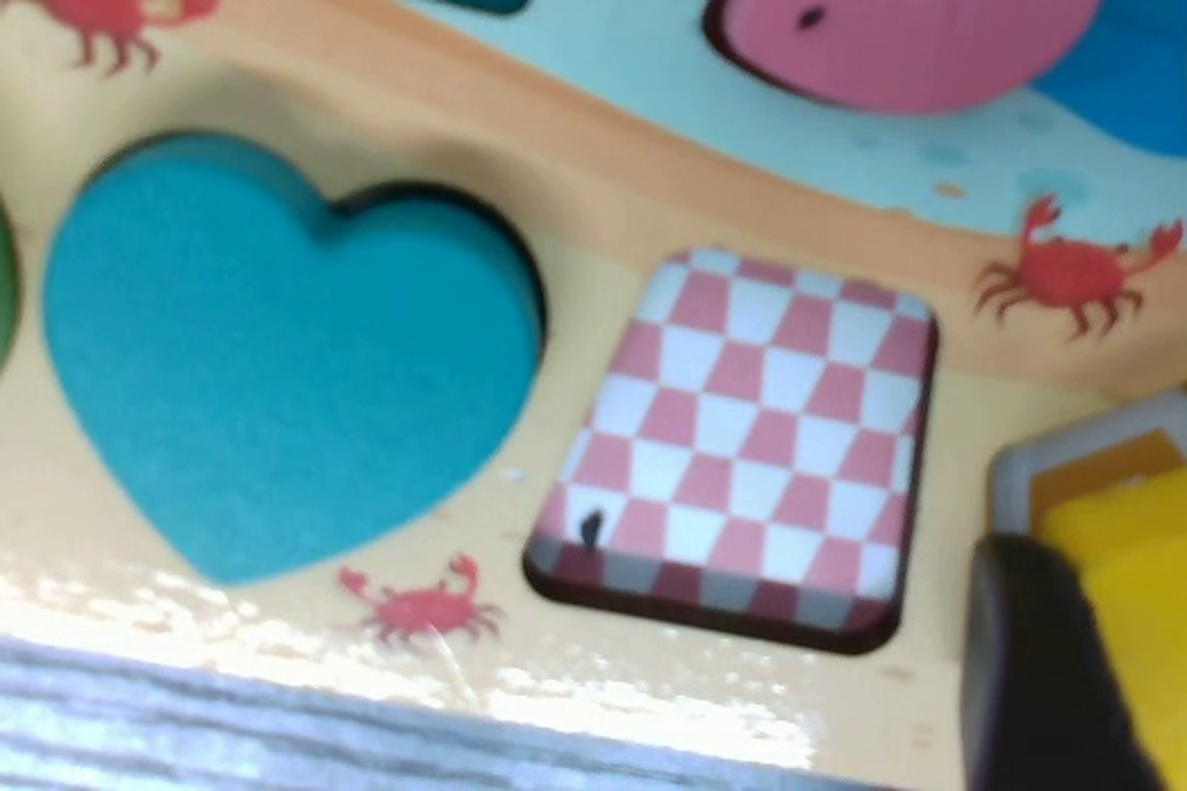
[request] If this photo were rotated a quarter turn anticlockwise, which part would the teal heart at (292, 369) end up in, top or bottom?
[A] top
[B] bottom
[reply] [B] bottom
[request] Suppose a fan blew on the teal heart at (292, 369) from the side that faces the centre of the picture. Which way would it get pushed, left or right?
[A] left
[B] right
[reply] [A] left
